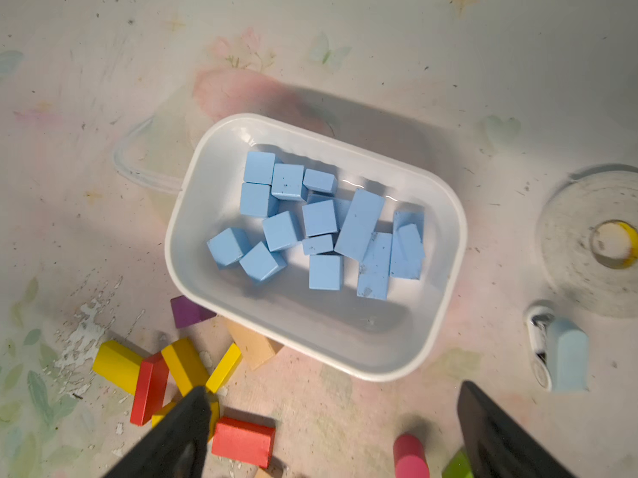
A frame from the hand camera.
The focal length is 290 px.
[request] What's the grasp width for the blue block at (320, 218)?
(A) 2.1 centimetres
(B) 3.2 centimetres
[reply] B
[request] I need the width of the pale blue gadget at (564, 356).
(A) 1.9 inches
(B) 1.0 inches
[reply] A
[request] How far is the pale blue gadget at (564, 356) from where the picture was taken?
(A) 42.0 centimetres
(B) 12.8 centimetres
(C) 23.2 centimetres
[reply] C
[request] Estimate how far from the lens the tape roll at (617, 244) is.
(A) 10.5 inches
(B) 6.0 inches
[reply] A
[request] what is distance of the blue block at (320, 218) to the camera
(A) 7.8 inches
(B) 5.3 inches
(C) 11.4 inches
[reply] C
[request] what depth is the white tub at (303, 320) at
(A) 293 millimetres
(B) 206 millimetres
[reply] A
